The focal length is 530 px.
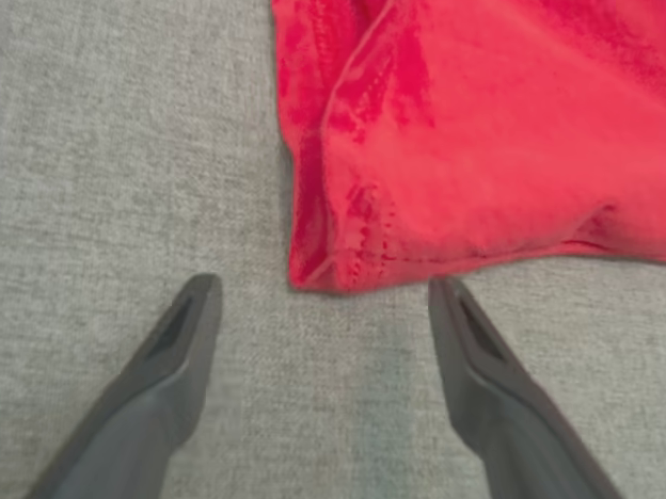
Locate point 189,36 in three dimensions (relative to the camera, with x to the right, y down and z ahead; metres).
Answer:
(-0.033, -0.050, 0.120)

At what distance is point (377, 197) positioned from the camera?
0.365ft

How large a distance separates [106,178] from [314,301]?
0.048m

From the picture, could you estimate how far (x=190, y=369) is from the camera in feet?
0.268

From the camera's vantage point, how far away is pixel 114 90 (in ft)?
0.350

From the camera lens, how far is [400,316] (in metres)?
0.116

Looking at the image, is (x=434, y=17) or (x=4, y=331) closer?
(x=4, y=331)

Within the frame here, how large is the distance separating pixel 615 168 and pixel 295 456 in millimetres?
116

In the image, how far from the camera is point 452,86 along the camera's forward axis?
0.140m

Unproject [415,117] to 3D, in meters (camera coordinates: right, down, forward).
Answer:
(0.021, -0.033, 0.133)

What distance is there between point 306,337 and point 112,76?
0.224ft

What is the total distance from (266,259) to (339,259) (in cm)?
1.5

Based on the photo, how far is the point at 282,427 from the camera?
3.81 inches

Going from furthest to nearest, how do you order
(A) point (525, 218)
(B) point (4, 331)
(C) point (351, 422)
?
1. (A) point (525, 218)
2. (C) point (351, 422)
3. (B) point (4, 331)

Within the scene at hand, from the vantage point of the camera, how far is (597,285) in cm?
14.2

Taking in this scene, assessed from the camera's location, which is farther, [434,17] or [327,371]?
[434,17]

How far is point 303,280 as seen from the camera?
107 millimetres

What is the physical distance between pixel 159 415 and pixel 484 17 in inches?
5.33

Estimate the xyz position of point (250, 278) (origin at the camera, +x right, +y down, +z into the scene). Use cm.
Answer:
(-1.7, 0.6, 10.5)

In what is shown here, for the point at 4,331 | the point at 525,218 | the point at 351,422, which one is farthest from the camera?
the point at 525,218

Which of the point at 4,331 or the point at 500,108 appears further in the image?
the point at 500,108

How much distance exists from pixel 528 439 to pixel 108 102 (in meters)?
0.098

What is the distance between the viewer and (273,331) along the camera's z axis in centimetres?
10.3
